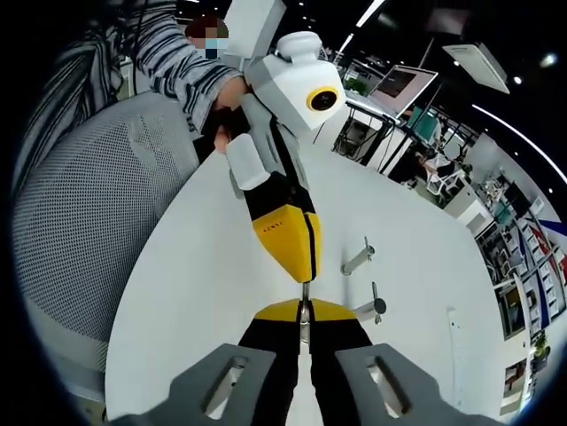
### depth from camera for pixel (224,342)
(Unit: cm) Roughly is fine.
15 cm.

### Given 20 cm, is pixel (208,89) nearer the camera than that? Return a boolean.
True

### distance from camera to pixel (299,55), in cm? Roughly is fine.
11 cm.

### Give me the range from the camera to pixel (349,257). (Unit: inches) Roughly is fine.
11 in.

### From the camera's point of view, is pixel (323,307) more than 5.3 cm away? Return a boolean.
True

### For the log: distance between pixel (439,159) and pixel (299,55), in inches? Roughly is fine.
103 in.

